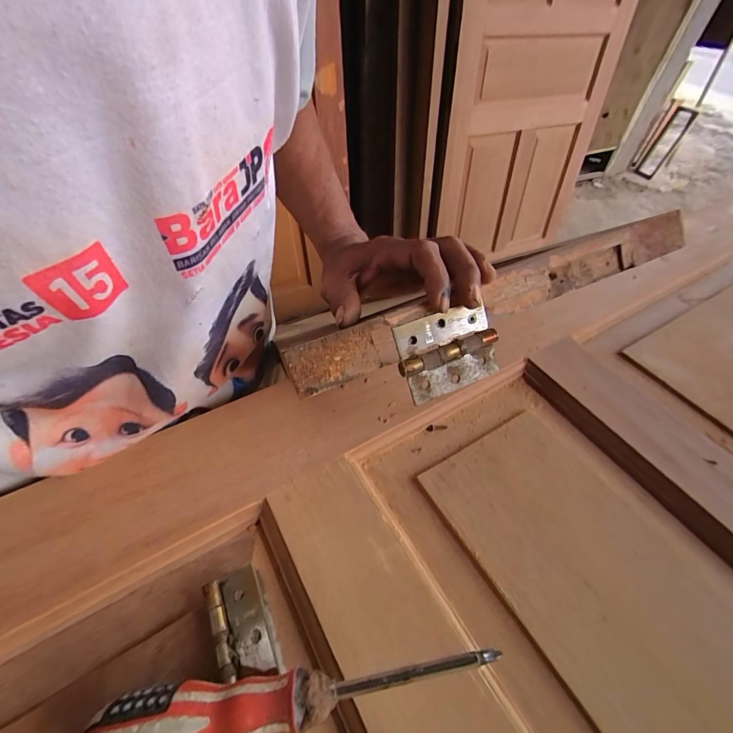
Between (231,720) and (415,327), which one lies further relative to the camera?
(415,327)

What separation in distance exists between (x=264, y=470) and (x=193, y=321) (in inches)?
5.15

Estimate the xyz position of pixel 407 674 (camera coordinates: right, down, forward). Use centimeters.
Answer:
(2.1, 15.7, 18.3)

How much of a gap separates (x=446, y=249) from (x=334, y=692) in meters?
0.27

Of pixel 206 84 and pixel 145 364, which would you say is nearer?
pixel 206 84

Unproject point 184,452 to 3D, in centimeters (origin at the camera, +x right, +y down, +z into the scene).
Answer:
(-14.9, 7.0, 29.4)

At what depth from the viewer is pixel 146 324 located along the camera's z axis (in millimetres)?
213

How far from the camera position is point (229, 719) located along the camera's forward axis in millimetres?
172

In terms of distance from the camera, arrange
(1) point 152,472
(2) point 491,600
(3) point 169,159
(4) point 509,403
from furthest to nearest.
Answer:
(4) point 509,403, (1) point 152,472, (2) point 491,600, (3) point 169,159

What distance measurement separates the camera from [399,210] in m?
1.53

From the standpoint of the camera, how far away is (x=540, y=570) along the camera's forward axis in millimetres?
253

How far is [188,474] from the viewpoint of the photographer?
11.03 inches

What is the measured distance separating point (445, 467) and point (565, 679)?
144mm

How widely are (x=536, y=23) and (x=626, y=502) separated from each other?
1687mm

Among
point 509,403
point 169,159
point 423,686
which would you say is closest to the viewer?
point 169,159

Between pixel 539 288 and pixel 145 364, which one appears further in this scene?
pixel 539 288

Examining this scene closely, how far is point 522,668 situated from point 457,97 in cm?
159.0

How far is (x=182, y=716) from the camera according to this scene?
17.2 cm

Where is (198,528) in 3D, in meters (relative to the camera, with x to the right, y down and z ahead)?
(-0.120, 0.116, 0.258)

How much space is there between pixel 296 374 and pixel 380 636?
17.0 centimetres

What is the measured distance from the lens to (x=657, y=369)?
382 millimetres

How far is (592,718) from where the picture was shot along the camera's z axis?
0.21 m

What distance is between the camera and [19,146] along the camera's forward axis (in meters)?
0.12
